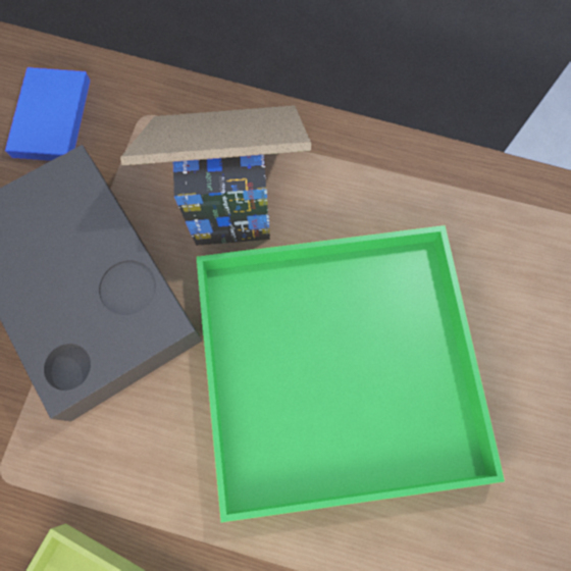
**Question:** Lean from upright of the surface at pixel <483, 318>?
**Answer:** 90 degrees

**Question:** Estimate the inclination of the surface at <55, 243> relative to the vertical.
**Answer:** 90 degrees

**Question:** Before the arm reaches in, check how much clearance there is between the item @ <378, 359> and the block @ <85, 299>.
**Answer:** 5 millimetres

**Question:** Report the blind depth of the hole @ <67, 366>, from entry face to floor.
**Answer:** 16 millimetres

